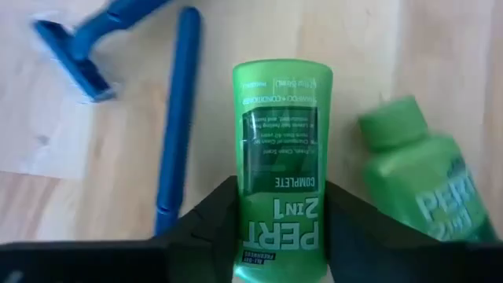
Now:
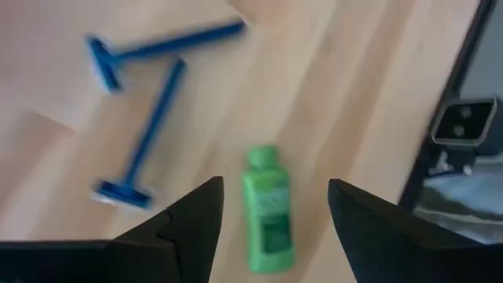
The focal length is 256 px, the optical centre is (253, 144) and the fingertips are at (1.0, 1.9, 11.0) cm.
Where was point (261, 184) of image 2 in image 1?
[420, 176]
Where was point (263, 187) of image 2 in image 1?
[429, 182]
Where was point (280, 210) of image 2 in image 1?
[478, 218]
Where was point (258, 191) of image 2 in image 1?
[419, 194]
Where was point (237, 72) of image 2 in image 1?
out of view
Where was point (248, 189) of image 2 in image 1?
[393, 194]
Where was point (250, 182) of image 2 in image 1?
[391, 179]
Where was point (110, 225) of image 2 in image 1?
out of view
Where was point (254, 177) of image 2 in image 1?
[393, 164]
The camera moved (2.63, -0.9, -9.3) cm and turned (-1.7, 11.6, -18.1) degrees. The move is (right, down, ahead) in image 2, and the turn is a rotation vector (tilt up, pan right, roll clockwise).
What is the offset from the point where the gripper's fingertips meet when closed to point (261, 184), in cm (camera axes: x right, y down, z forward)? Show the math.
Same point in image 1: (420, 176)
Lens distortion: small
With the camera's turn undone = (420, 176) rotated by (1.7, -11.6, 18.1) degrees = (339, 203)
Parallax in x = 339 - 261 = 78 px
Pixels from centre = 339 - 253 = 86 px
Depth = (focal length * move right - pixels from centre * move ahead) / parallax = (256 * 2.63 - 86 * (-9.3)) / 78 = (673.28 - (-799.8)) / 78 = 1473.08 / 78 = 18.9 cm
Right of the camera = (x - centre x) * depth / focal length = (261 - 253) * 18.9 / 256 = 0.6 cm
Down from the camera = (y - centre y) * depth / focal length = (184 - 144) * 18.9 / 256 = 3.0 cm
Offset = (right, down, depth) - fingertips = (0.6, 3.0, 18.9) - (1.0, 1.9, 11.0) = (-0.4, 1.1, 7.9) cm
Between the fingers? no
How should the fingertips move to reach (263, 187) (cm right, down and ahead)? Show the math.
Same point in image 1: (429, 182)
Lens distortion: small
With the camera's turn undone = (429, 182) rotated by (1.7, -11.6, 18.1) degrees = (345, 211)
Parallax in x = 345 - 263 = 82 px
Pixels from centre = 345 - 253 = 92 px
Depth = (focal length * move right - pixels from centre * move ahead) / parallax = (256 * 2.63 - 92 * (-9.3)) / 82 = (673.28 - (-855.6)) / 82 = 1528.88 / 82 = 18.6 cm
Right of the camera = (x - centre x) * depth / focal length = (263 - 253) * 18.6 / 256 = 0.7 cm
Down from the camera = (y - centre y) * depth / focal length = (187 - 144) * 18.6 / 256 = 3.1 cm
Offset = (right, down, depth) - fingertips = (0.7, 3.1, 18.6) - (1.0, 1.9, 11.0) = (-0.3, 1.2, 7.6) cm
Between the fingers? no
